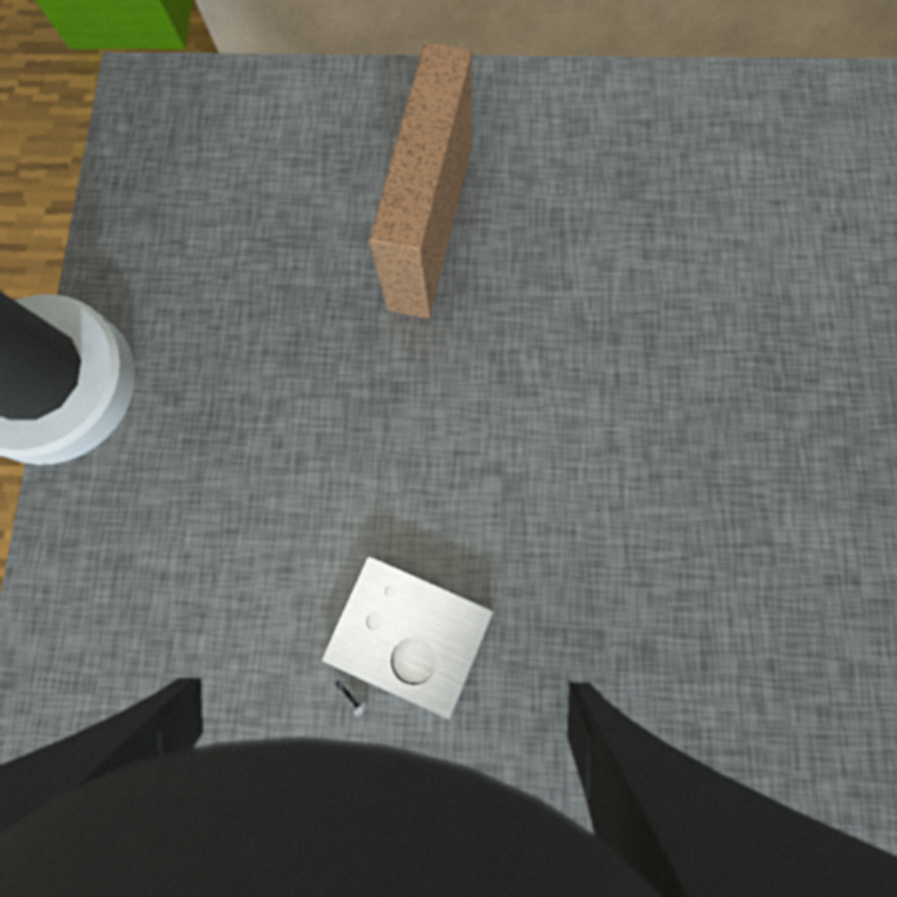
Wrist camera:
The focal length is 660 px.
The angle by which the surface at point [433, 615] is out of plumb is 90 degrees.
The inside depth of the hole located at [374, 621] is 0.2 inches.
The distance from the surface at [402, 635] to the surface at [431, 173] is 8.5 inches.
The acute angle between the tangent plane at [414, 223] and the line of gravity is 90 degrees.
